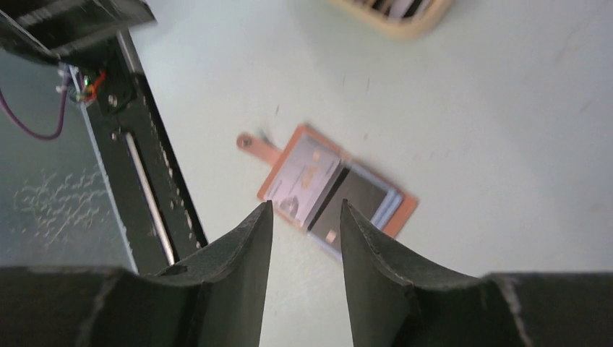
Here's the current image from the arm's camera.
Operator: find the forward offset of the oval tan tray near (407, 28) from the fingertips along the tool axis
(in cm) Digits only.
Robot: 21.6
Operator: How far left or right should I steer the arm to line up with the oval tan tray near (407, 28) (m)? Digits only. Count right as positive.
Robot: 0.097
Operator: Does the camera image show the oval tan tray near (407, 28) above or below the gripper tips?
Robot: above
